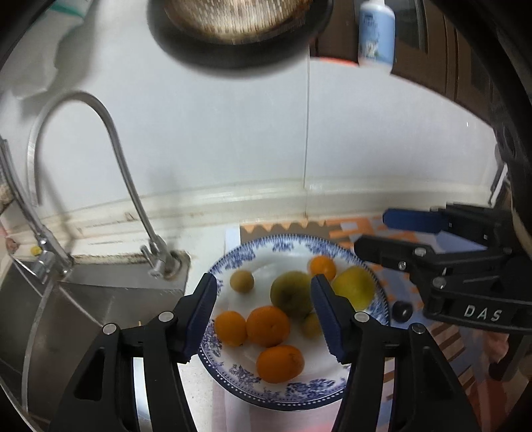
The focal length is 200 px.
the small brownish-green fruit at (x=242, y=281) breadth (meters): 0.028
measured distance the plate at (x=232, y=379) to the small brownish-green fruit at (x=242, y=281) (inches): 4.2
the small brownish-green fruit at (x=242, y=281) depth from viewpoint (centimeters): 21.9
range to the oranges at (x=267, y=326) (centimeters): 16.0
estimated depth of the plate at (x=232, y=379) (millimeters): 142
